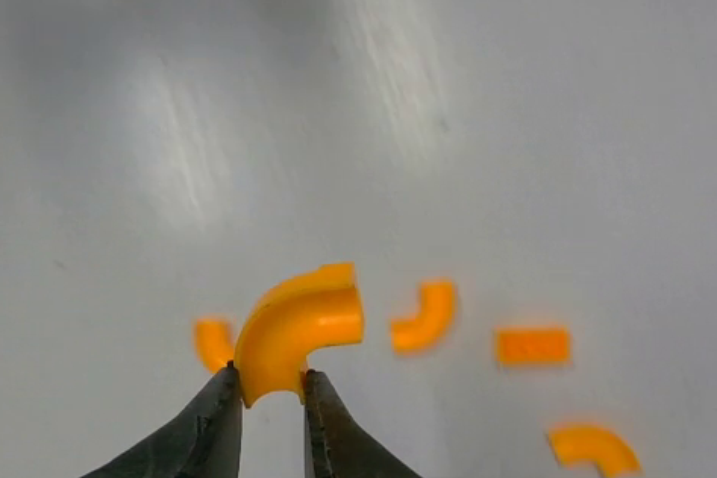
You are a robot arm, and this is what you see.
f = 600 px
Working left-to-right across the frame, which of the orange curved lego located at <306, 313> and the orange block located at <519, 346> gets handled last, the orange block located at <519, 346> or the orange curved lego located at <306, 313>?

The orange block.

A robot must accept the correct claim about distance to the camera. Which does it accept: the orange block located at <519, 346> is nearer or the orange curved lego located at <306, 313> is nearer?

The orange curved lego is nearer.

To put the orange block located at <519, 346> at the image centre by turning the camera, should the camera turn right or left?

Right.

